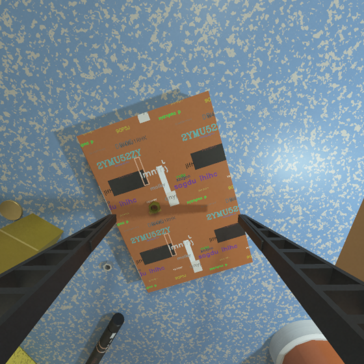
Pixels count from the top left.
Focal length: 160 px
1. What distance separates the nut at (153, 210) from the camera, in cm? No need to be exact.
16 cm.
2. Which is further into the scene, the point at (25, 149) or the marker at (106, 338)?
The marker at (106, 338) is the farther one.
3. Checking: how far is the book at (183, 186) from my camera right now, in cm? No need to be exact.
Maybe 15 cm.
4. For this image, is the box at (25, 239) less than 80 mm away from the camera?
no
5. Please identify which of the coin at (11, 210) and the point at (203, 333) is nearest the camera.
The coin at (11, 210) is nearer.
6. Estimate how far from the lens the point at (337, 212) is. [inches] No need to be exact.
About 7 in from the camera.
